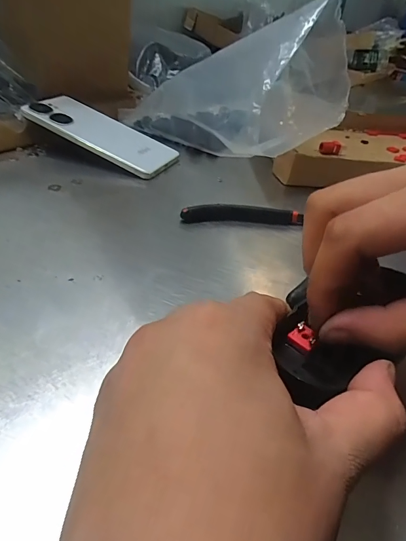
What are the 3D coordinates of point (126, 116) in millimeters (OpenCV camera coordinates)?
(-105, -209, 505)

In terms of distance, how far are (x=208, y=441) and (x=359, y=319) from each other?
0.098m

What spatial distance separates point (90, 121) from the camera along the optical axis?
417 mm

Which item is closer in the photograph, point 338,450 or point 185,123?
point 338,450

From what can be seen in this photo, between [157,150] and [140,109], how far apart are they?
10.7 cm

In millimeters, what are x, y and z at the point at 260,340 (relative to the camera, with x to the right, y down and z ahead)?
(19, 23, 121)

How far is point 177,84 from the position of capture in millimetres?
446

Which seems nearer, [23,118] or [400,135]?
[23,118]

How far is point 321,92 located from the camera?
0.460m

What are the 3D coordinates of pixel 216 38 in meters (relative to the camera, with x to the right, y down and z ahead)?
(0.028, -0.479, 0.770)

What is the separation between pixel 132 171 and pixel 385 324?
0.964ft

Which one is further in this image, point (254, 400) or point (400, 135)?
point (400, 135)

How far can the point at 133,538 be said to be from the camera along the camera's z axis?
0.081 metres

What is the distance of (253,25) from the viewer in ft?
1.772

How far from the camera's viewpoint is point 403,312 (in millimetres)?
155

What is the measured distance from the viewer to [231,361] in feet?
0.345

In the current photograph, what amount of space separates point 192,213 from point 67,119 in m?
0.198

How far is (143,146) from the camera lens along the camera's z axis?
412 millimetres

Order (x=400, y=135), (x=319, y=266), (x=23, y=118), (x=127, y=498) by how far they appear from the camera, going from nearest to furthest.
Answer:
(x=127, y=498) < (x=319, y=266) < (x=23, y=118) < (x=400, y=135)

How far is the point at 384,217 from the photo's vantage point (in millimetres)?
144

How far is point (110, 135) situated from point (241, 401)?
0.381 meters

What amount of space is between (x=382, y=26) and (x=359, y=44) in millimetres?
159

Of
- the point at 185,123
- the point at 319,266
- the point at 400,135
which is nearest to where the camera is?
the point at 319,266
